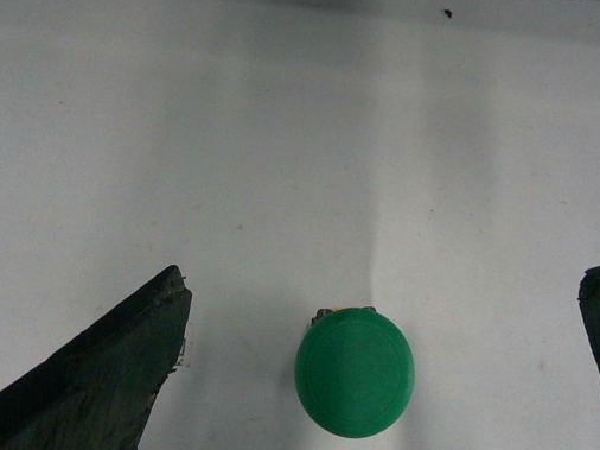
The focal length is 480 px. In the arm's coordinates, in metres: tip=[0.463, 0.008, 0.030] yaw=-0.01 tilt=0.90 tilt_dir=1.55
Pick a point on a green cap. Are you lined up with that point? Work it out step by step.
Green cap: at (355, 372)
Where the gripper would land, going straight down: (366, 305)
Offset right in the picture ≈ -0.004 m
Offset up in the picture ≈ -0.019 m
Picture right, in the arm's axes = (cos(yaw), sin(yaw)) = (cos(-0.01), sin(-0.01)) = (1.000, -0.010)
Picture up, in the arm's axes = (-sin(yaw), cos(yaw)) = (0.010, 1.000)
Move = offset right × picture right + offset up × picture up = -0.004 × (1.000, -0.010) + (-0.019) × (0.010, 1.000) = (-0.004, -0.019) m
Target = tip + move = (0.463, 0.008) + (-0.004, -0.019) = (0.459, -0.011) m
Length of the move = √((-0.004)² + (-0.019)²) = 0.019 m
Lined up (within 0.02 m)? 0.019 < 0.02, so yes
